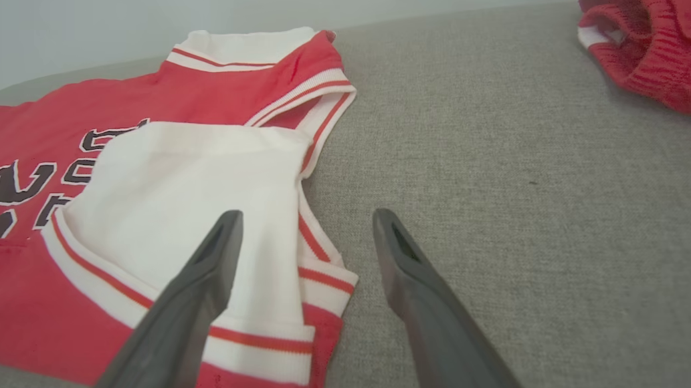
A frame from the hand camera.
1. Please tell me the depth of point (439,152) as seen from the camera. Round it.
16 cm.
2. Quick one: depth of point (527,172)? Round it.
Close to 15 cm.
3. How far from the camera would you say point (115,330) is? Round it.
About 12 cm from the camera.
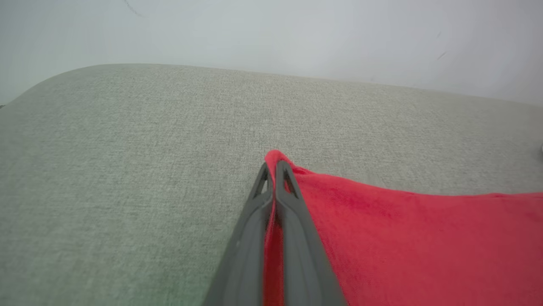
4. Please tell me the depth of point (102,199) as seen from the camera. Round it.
11 cm.
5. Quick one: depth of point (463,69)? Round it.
Close to 41 cm.
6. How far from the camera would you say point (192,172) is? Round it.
About 13 cm from the camera.
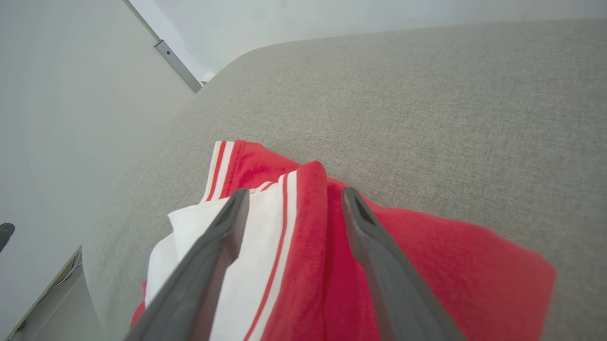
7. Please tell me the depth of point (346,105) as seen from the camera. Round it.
21 cm.
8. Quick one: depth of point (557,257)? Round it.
Close to 10 cm.
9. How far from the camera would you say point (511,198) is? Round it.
About 12 cm from the camera.
